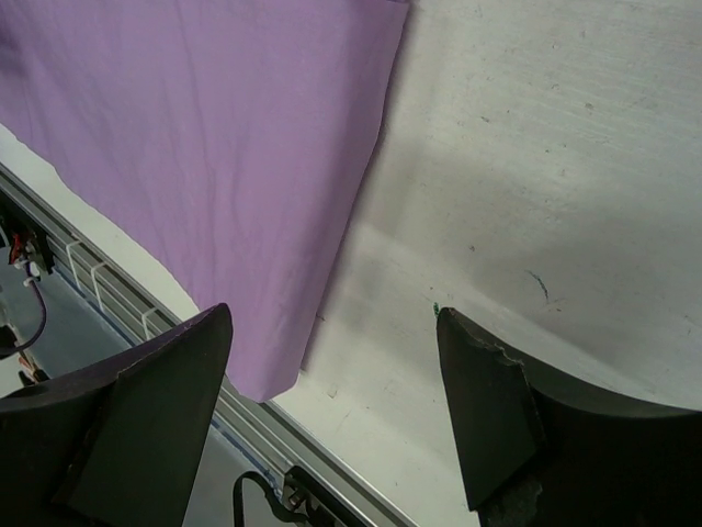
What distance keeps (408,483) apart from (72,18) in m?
0.327

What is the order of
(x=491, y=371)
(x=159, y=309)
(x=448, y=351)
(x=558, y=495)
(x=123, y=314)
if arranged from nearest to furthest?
(x=558, y=495) → (x=491, y=371) → (x=448, y=351) → (x=159, y=309) → (x=123, y=314)

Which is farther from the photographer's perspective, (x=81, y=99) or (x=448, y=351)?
(x=81, y=99)

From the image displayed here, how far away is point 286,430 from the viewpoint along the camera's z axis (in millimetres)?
321

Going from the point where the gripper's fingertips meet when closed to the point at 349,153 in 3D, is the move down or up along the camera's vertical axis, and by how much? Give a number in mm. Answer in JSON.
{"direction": "up", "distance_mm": 58}

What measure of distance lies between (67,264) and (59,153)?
20.8 centimetres

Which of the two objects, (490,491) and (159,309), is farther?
(159,309)

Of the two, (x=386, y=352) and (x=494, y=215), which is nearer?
(x=494, y=215)

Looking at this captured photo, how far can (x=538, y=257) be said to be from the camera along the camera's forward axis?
0.142 metres

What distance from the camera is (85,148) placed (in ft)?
1.015

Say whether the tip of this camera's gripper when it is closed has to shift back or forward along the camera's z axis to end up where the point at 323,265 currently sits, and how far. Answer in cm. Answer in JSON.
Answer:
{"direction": "forward", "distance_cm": 4.1}

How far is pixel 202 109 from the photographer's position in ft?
0.642

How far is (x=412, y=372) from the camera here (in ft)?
0.668

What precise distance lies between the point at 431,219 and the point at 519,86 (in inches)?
2.14

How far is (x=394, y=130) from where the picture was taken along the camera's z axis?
156 mm

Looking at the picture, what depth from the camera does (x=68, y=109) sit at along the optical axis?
297mm

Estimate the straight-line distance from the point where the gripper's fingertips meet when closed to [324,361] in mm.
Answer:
104

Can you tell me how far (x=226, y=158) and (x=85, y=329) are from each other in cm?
48.9

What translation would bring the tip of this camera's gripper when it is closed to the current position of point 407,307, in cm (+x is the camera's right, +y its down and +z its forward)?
(3.1, 0.0, 3.9)

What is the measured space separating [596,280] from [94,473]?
0.138 metres

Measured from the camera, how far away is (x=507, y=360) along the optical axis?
98mm

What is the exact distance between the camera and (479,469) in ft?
0.341

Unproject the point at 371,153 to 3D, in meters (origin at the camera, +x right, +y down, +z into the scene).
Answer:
(0.008, -0.044, 0.162)

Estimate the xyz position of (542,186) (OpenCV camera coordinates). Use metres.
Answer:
(0.059, -0.026, 0.132)

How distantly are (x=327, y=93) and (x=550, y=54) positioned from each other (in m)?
0.067

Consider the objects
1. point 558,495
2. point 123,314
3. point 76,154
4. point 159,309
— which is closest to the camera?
point 558,495

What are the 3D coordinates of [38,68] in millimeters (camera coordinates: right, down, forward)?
(-220, -142, 299)
